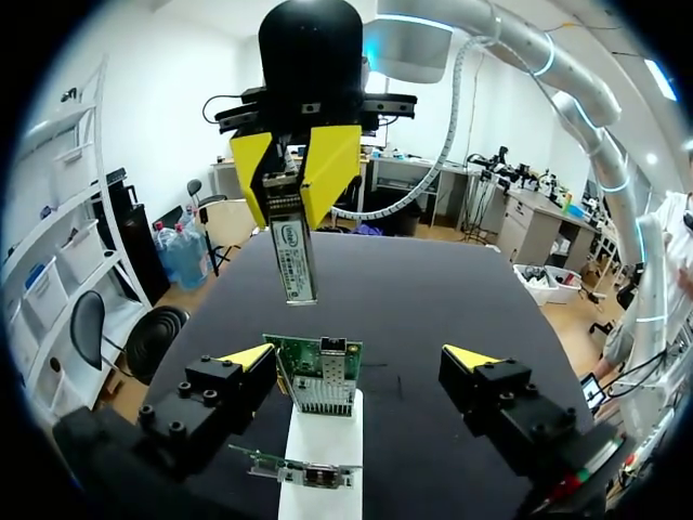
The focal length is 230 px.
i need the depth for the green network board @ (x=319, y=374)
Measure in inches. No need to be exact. 6 inches
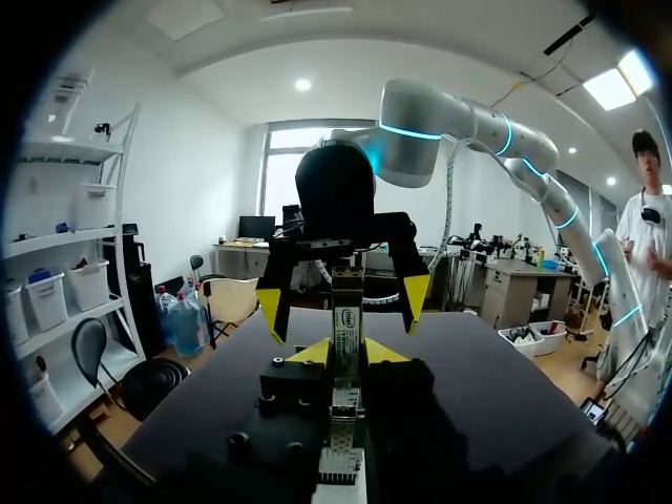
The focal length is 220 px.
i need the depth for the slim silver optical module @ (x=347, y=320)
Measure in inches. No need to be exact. 4 inches
